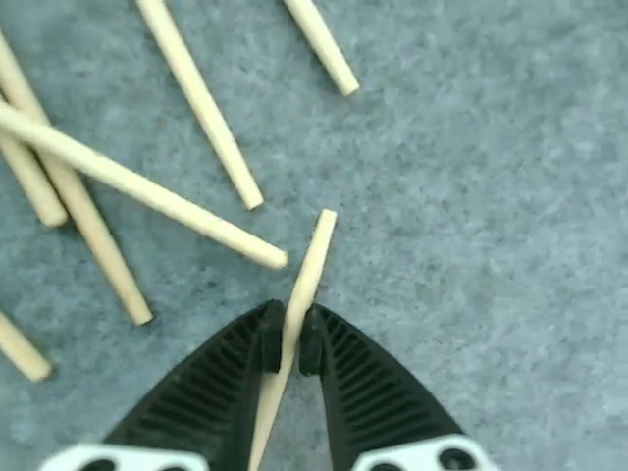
The long stick at pixel column 138, row 187 from the point at column 521, row 43, distance? Report lengths in centimeters.
The long stick at pixel column 138, row 187 and the point at column 521, row 43 are 12 cm apart.
Where in the image do you see a single chopstick, and how far from the camera (in centimeters)?
column 312, row 253, 13 cm
